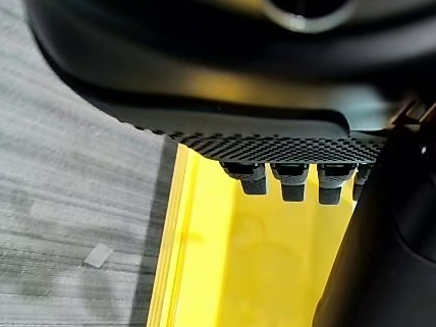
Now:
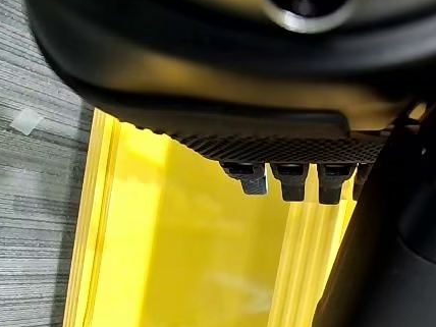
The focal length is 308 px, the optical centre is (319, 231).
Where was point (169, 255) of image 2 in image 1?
out of view
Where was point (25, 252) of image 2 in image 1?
out of view
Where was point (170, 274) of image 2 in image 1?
out of view
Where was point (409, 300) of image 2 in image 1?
on the gripper
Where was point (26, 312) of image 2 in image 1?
out of view
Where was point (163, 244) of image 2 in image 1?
out of view
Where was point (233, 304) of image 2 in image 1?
out of view
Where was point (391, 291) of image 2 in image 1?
on the gripper
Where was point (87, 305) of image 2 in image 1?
out of view
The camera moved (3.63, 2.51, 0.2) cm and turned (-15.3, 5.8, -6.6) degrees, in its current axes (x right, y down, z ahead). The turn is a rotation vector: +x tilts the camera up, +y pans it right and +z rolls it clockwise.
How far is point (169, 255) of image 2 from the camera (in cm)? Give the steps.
In image 1: out of view, so can't triangulate
Depth by eye ≈ 52.5 cm
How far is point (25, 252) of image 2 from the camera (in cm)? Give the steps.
In image 1: out of view, so can't triangulate
Depth by eye ≈ 53.2 cm
